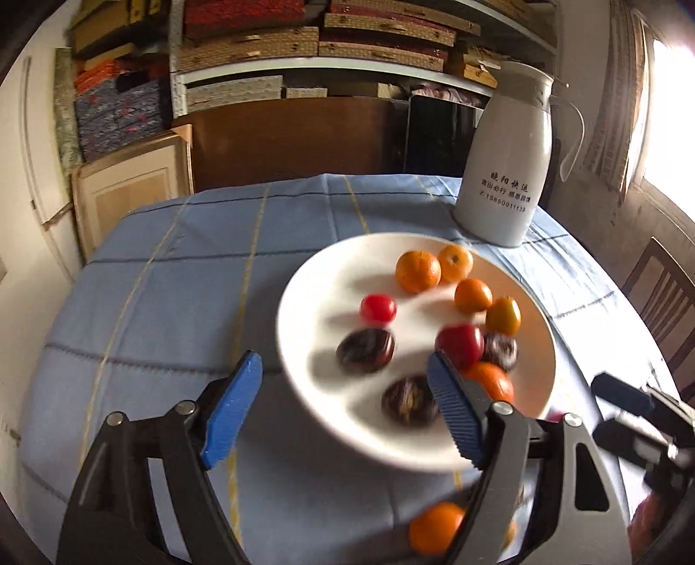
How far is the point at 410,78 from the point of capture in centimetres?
88.4

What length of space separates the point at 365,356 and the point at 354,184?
39.9 cm

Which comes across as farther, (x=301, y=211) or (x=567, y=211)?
(x=567, y=211)

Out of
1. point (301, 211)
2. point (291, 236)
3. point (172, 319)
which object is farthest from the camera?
point (301, 211)

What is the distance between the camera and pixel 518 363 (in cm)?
20.4

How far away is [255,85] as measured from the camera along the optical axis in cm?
78.2

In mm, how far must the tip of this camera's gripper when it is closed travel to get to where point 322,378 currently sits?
71

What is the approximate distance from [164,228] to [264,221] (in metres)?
0.178

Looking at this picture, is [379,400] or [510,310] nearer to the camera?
[379,400]

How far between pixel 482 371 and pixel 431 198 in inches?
15.18

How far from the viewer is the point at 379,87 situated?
880mm

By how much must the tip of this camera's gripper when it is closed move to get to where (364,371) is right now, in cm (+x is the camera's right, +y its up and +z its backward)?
(1.5, -2.5, -5.1)

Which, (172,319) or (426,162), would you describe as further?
(426,162)

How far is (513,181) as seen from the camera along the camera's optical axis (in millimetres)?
305

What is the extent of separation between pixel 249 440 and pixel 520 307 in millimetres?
282

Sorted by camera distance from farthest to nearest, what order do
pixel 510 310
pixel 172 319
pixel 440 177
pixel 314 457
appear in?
1. pixel 440 177
2. pixel 172 319
3. pixel 510 310
4. pixel 314 457

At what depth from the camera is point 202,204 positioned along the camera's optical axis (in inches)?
16.53

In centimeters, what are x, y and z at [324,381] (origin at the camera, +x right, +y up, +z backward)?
(-1.4, -7.0, -18.9)

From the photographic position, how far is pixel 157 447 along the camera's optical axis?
0.056 m

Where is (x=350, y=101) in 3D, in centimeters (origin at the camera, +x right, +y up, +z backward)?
(2.6, 72.2, -86.8)

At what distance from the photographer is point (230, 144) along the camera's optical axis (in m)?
0.865

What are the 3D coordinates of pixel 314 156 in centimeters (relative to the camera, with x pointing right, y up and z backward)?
(-11.7, 51.7, -97.5)

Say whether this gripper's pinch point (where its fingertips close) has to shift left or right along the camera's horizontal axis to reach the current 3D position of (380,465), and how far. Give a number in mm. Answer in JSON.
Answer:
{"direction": "right", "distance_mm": 26}

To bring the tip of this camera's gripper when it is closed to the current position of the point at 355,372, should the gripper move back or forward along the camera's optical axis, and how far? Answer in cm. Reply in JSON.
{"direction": "forward", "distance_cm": 5.2}

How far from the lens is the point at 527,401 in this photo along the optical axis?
164mm

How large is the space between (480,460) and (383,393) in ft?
0.444

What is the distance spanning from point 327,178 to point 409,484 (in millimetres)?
513
